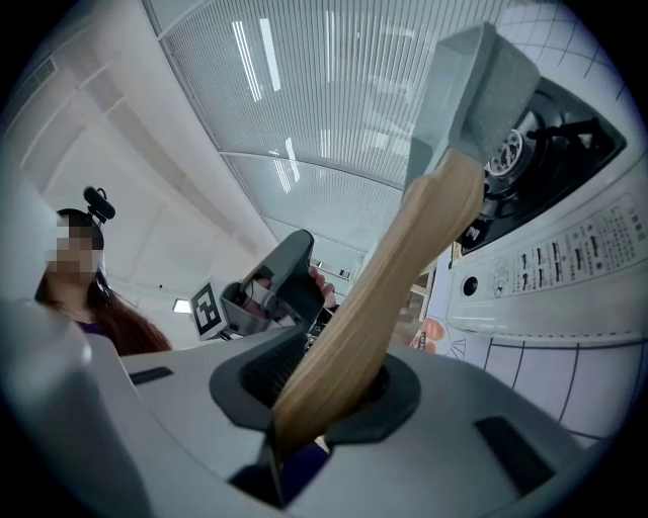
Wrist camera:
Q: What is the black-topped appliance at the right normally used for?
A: Cooking food
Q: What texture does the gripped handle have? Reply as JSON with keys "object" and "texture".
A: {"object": "handle", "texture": "wood grain"}
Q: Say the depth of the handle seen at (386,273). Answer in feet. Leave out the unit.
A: 0.2
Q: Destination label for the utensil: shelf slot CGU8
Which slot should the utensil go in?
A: Shelf slot CGU8
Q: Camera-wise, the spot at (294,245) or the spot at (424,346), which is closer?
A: spot at (294,245)
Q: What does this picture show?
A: A gripper holds a wooden-handled utensil with a grey-green head near a gas stove, with another gripper and a long-haired person to the left.
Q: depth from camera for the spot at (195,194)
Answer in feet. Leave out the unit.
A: 6.1
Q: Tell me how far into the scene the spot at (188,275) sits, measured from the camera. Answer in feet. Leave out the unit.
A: 7.1
